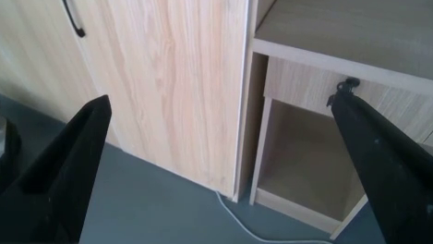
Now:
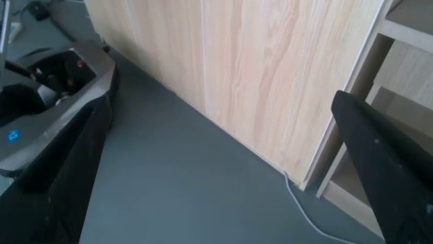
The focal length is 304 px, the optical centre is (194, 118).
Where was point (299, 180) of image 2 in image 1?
[229, 194]
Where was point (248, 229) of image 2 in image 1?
out of view
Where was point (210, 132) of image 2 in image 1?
[133, 166]
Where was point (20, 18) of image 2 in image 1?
out of view
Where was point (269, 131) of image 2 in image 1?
[187, 156]
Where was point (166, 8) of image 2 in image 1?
[45, 52]
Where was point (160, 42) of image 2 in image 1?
[52, 86]
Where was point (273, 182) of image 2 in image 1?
[206, 202]
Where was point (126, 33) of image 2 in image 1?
[14, 81]
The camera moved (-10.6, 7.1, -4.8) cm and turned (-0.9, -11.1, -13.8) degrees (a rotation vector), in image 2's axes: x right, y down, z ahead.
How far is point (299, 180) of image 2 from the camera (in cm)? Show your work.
Match in image 1: (229, 194)
Lens distortion: small
Corrected for the turn = (229, 194) rotated by (0.9, 11.1, 13.8) degrees = (270, 205)
Disparity in x = 270 - 299 = -29 px
Pixels from centre = 270 - 194 = 76 px
Depth = (focal length · move right - pixels from centre · move ahead) / disparity = (304 · (-10.6) - 76 · (-4.8)) / (-29) = (-3222.4 - (-364.8)) / (-29) = -2857.6 / (-29) = 98.5 cm
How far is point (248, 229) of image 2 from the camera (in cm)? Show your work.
Match in image 1: out of view, so can't triangulate
Estimated depth ≈ 98.0 cm
